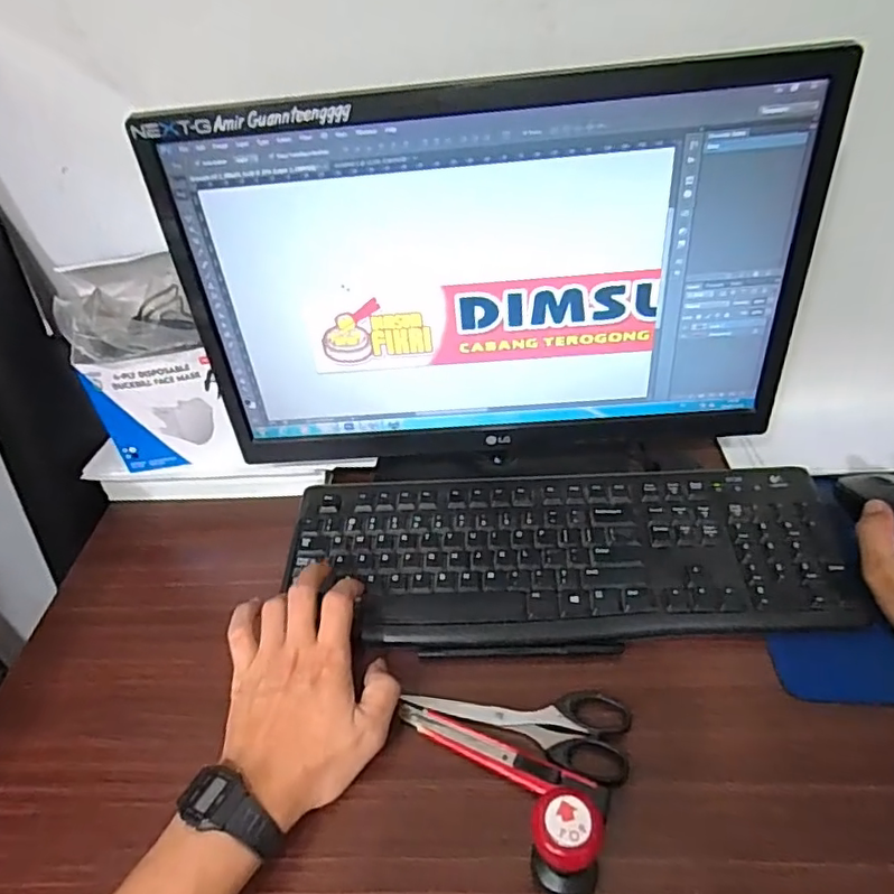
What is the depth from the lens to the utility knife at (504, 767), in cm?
40.6
